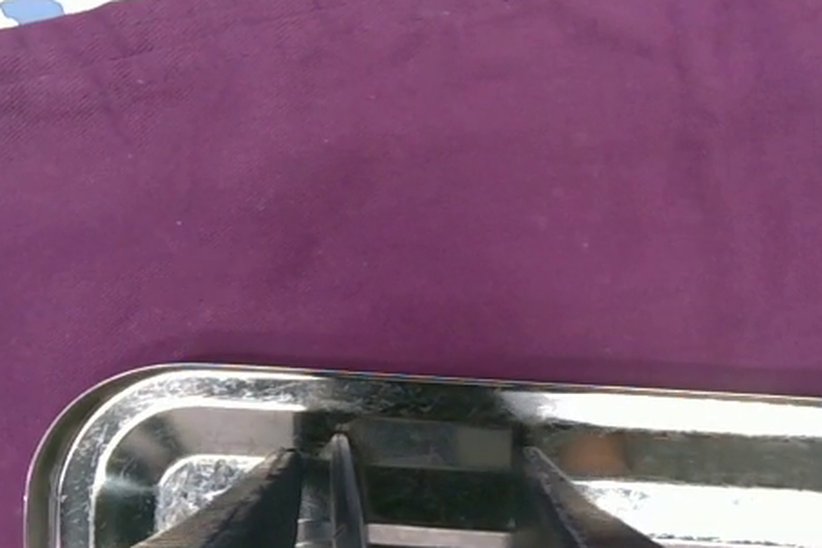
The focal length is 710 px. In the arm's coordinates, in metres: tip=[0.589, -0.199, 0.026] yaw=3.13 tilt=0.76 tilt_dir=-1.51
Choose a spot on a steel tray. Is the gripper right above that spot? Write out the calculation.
Steel tray: at (91, 427)
Going straight down, the gripper lands at: (409, 456)
Offset right in the image ~ -0.069 m
Offset up in the image ~ 0.005 m
Image right, in the arm's axes = (cos(yaw), sin(yaw)) = (cos(3.13), sin(3.13)) = (-1.000, 0.012)
Image up, in the arm's axes = (-sin(yaw), cos(yaw)) = (-0.012, -1.000)
Move = offset right * image right + offset up * image up = -0.069 * (-1.000, 0.012) + 0.005 * (-0.012, -1.000) = (0.069, -0.006) m
New position = tip + move = (0.589, -0.199) + (0.069, -0.006) = (0.658, -0.205) m
Distance to move = sqrt(0.069**2 + (-0.006)**2) = 0.069 m
Lined up (within 0.02 m)? 0.069 >= 0.02, so no
